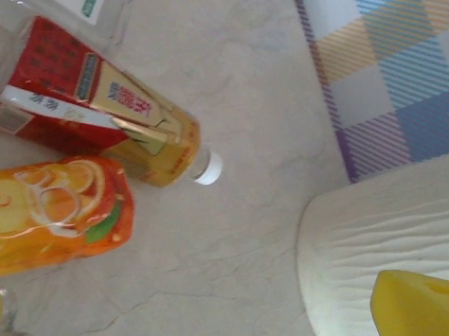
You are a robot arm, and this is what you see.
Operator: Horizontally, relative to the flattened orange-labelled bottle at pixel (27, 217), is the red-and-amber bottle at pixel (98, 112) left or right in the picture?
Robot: right
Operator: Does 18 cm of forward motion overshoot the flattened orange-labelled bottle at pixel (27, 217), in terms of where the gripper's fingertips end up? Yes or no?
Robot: yes
